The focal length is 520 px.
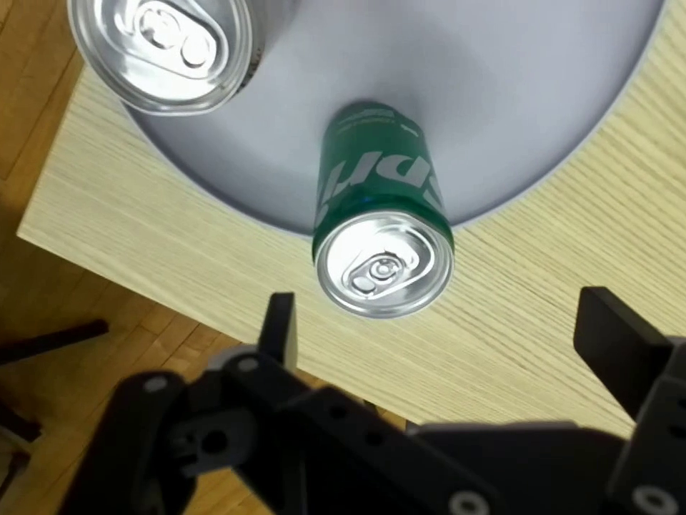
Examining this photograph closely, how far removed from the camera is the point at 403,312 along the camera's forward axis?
0.692 feet

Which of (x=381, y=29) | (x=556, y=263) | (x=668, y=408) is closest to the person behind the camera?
(x=668, y=408)

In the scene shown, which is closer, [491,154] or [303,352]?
[491,154]

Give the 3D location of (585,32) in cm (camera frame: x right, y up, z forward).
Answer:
(11.4, 10.6, 24.8)

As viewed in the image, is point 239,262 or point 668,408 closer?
point 668,408

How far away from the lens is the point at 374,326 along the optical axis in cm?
35.3

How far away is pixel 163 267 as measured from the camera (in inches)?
12.96

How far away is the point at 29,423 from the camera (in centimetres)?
162.7

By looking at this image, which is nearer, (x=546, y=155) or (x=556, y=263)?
(x=546, y=155)

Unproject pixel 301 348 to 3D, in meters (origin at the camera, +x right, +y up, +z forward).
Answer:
(-0.029, -0.063, 0.364)

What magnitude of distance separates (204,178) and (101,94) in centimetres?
6.6

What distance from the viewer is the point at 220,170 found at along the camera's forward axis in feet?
0.93

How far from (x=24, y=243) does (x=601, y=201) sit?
4.409ft

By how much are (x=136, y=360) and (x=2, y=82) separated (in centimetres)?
77.9

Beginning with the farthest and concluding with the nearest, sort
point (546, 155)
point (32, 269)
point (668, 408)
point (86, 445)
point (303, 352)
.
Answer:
point (86, 445) > point (32, 269) > point (303, 352) > point (546, 155) > point (668, 408)

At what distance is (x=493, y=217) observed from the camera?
305 mm

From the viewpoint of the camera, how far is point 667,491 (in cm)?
7.3

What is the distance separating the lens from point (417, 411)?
15.63 inches

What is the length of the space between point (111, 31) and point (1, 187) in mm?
1259

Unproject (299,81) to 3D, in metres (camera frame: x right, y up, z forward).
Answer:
(-0.022, 0.088, 0.263)

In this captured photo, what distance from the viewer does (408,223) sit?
18.9cm

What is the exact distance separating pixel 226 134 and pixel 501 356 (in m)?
0.24

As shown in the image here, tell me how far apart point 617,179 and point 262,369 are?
25.6cm
